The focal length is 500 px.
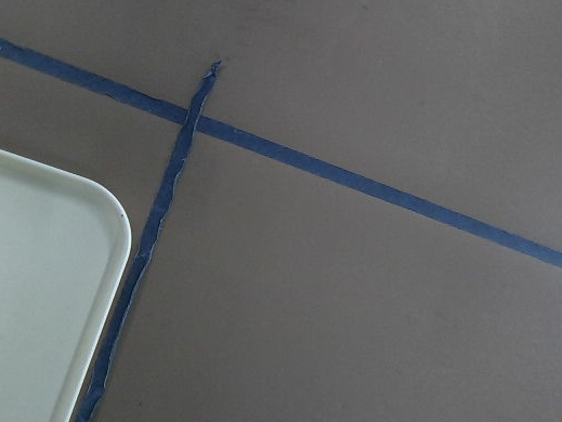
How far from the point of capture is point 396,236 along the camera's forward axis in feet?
1.057

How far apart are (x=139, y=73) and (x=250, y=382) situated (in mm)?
194

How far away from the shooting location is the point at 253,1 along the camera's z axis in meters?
0.316

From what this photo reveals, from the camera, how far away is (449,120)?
33.6cm

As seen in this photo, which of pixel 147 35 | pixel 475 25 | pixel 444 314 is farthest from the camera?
pixel 475 25

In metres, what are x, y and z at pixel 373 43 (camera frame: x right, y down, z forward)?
(0.060, -0.108, 0.329)

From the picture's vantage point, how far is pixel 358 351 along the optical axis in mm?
312

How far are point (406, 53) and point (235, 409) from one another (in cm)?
25.0

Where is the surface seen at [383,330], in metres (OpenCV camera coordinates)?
(0.065, 0.076, 0.316)

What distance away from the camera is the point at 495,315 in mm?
331

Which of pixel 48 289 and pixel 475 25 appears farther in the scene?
pixel 475 25

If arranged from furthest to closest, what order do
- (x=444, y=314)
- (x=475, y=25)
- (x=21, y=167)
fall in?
(x=475, y=25), (x=444, y=314), (x=21, y=167)

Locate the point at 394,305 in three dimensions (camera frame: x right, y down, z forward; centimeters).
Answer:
(7.3, 6.1, 31.8)

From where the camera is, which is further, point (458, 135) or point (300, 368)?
point (458, 135)

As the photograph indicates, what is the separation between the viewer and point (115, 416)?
28.1 centimetres

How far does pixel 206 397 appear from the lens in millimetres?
292

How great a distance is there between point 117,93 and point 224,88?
6.2 centimetres

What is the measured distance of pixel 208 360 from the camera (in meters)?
0.294

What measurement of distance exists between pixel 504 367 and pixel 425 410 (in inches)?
2.49

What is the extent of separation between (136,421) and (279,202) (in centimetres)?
15.1

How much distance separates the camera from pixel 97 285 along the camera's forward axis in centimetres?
28.1

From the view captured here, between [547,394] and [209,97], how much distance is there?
0.978ft
